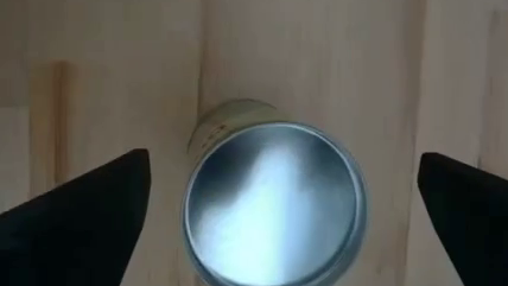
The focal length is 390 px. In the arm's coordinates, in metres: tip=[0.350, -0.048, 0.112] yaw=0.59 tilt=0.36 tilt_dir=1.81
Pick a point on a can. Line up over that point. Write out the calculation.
Can: pixel (275, 211)
Where the gripper would land: (282, 163)
Error right in the picture ≈ -0.002 m
Error up in the picture ≈ -0.017 m
Picture right, in the arm's axes = (cos(yaw), sin(yaw)) = (cos(0.59), sin(0.59)) = (0.831, 0.556)
Picture up, in the arm's axes = (-sin(yaw), cos(yaw)) = (-0.556, 0.831)
Move = error right · picture right + error up · picture up = -0.002 · (0.831, 0.556) + (-0.017) · (-0.556, 0.831) = (0.008, -0.015) m
Goal = tip + move = (0.350, -0.048) + (0.008, -0.015) = (0.358, -0.063) m
Length of the move = √(0.008² + (-0.015)²) = 0.017 m
Lined up before the move (within 0.02 m)? 0.017 < 0.02, so yes
